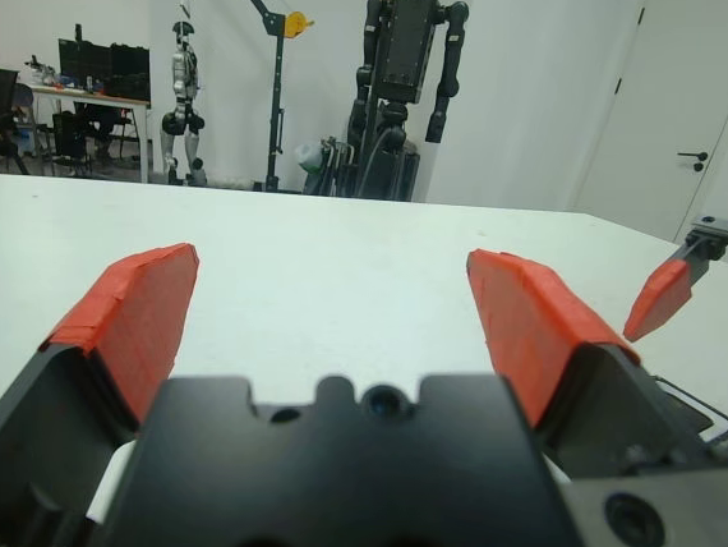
Seen from the camera, the spot at (668, 40) lies further off than the spot at (506, 225) by about 1.78 m.
The camera is separated from the spot at (622, 257) by 0.61 m.
Of the spot at (604, 139) and the spot at (672, 217), the one farther from the camera is the spot at (604, 139).
Straight-line distance, the spot at (506, 225) to the spot at (90, 19): 3.95 m.
The estimated depth of the spot at (233, 174) from the camera is 3.08 m.
The scene depth at the spot at (90, 19) is 3.03 m.
